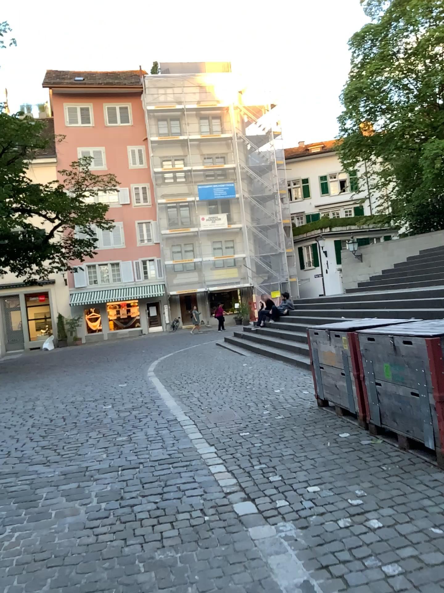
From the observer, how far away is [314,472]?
3.69m

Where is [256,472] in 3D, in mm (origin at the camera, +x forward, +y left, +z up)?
(3824, -276, -1410)

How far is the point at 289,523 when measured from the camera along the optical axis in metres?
2.95

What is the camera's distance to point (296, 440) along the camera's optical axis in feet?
14.8

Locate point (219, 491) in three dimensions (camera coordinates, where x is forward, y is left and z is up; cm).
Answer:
(354, 1, -144)

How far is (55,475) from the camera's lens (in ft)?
13.7

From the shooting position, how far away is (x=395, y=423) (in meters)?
4.08

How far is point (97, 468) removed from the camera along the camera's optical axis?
424 centimetres

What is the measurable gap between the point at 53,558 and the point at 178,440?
210 cm

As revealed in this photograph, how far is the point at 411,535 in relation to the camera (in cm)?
266

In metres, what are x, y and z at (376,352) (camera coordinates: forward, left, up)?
(4.27, -1.35, -0.54)

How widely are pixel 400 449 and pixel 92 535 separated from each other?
2.39 meters

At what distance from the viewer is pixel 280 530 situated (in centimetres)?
289

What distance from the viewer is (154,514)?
3246 mm
